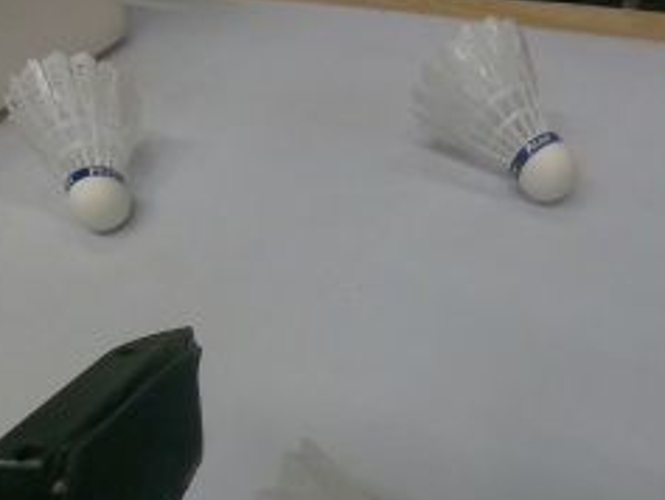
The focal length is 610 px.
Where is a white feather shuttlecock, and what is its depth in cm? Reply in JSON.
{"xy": [475, 96], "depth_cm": 26.9}
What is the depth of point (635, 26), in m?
0.44
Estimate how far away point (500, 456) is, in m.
0.20
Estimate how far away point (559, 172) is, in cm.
26.0
